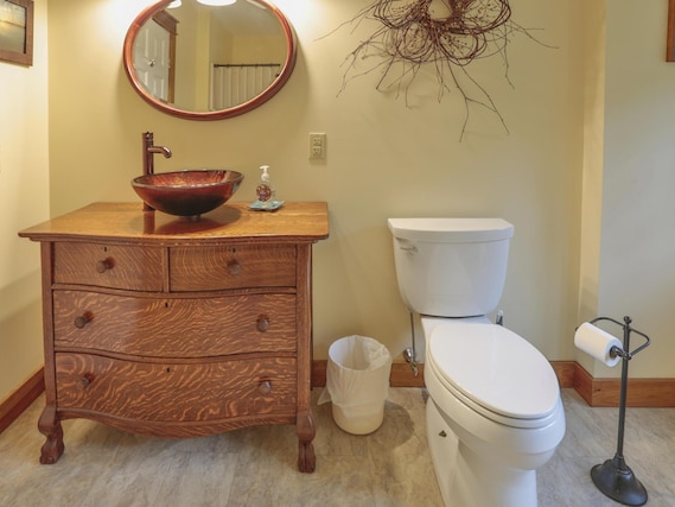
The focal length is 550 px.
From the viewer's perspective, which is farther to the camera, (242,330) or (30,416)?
(30,416)

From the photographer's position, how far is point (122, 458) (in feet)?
6.25

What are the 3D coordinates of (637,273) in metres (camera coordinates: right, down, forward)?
(1.18, 0.08, 2.15)

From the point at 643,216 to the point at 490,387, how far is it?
3.72ft

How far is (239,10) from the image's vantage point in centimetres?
214

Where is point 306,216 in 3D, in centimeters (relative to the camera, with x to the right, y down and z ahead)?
(-11, -13, 197)

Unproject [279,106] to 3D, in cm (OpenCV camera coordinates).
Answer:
(-23, -59, 221)

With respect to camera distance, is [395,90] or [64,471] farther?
[395,90]

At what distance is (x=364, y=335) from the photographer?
2.38 metres

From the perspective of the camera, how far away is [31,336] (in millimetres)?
2264

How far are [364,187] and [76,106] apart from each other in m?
1.20

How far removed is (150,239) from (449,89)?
1293mm

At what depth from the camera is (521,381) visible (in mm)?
1489

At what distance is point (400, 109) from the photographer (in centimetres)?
221

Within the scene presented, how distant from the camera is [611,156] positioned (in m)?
2.08

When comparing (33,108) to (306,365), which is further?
(33,108)

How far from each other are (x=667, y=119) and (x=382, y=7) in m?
1.16

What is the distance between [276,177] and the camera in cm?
226

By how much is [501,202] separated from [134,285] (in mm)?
1449

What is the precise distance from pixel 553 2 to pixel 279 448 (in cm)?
198

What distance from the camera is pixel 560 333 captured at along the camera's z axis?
237 centimetres
